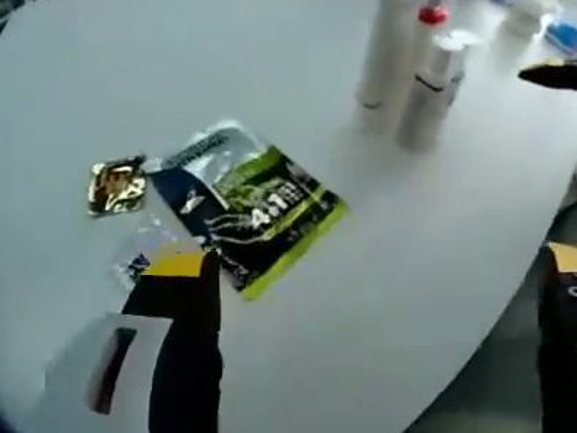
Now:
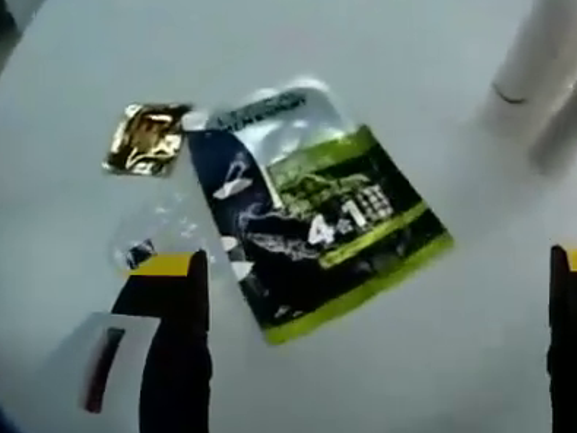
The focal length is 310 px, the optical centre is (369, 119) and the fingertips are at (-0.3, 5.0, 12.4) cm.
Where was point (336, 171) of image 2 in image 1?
[260, 178]
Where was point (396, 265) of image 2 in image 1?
[314, 228]
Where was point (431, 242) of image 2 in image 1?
[334, 209]
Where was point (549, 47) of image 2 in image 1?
[388, 63]
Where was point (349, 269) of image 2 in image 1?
[285, 237]
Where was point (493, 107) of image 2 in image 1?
[361, 114]
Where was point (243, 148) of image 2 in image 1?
[192, 176]
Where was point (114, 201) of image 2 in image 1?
[103, 235]
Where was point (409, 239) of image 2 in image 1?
[320, 210]
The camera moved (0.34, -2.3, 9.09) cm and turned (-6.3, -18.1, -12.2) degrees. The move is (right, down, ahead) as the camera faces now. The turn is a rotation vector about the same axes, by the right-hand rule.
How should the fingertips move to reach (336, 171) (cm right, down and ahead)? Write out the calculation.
Same point in image 1: (260, 178)
Lens distortion: small
Corrected for the turn = (260, 178) rotated by (6.3, 18.1, 12.2) degrees = (356, 128)
Disparity in y = 128 − 171 = -43 px
Pixels from centre = 128 − 119 = 9 px
Depth = (focal length × move down − pixels from centre × move ahead) ÷ disparity = (310 × (-2.3) − 9 × 9.09) ÷ (-43) = (-713 − 81.81) ÷ (-43) = -794.81 ÷ (-43) = 18.5 cm
Right of the camera = (x − centre x) × depth ÷ focal length = (336 − 369) × 18.5 ÷ 310 = -2.0 cm
Down from the camera = (y − centre y) × depth ÷ focal length = (171 − 119) × 18.5 ÷ 310 = 3.1 cm
From the fingertips = (right, down, depth) − fingertips = (-2.0, 3.1, 18.5) − (-0.3, 5.0, 12.4) = (-1.7, -1.9, 6.1) cm
Between the fingers? no
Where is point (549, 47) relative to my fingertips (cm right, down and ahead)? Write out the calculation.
Same point in image 1: (388, 63)
Lens distortion: too large to triangulate
Estimated depth ≈ 16.8 cm
Right of the camera ≈ 11.4 cm
Down from the camera ≈ -4.5 cm
From the fingertips = (right, down, depth) − fingertips = (11.4, -4.5, 16.8) − (-0.3, 5.0, 12.4) = (11.7, -9.5, 4.4) cm
Between the fingers? no
